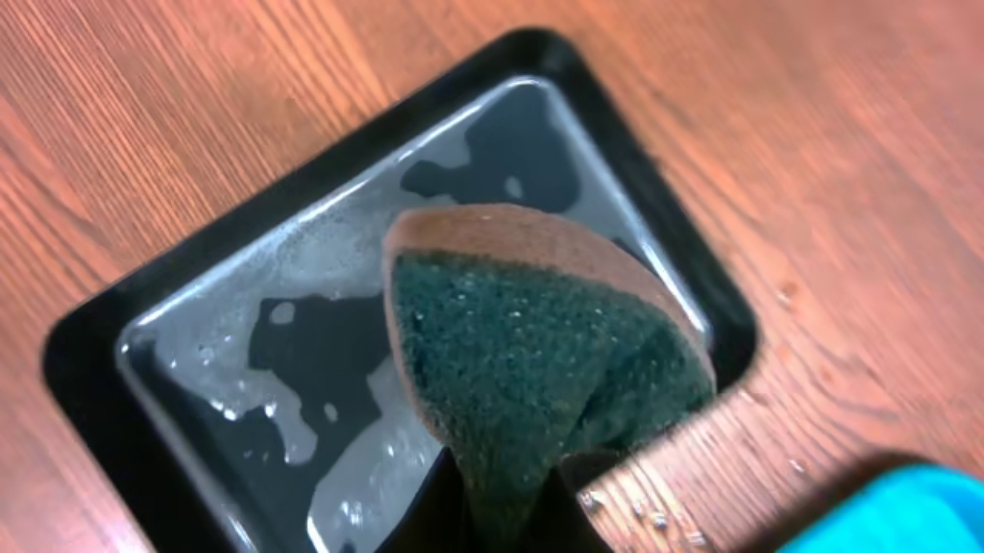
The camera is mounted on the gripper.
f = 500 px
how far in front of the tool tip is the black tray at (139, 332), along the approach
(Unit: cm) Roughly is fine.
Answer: 14
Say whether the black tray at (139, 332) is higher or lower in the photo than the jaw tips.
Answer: higher
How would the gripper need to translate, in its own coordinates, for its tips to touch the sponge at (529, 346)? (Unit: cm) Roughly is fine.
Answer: right 1, then up 3, then back 1
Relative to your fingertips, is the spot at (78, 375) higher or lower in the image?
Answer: higher
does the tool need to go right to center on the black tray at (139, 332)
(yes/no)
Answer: no
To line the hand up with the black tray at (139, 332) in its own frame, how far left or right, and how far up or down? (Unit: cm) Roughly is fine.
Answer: left 18, then down 6
